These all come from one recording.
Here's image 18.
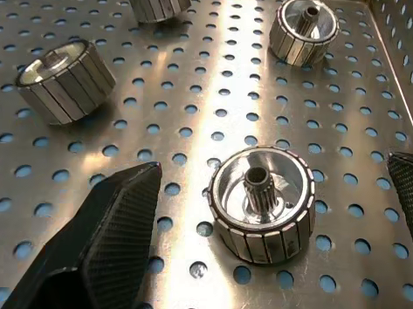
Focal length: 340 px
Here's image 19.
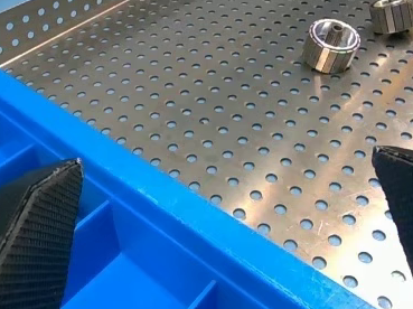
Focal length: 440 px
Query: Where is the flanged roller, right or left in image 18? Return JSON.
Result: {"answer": "left"}
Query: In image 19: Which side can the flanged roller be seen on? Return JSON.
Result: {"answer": "right"}
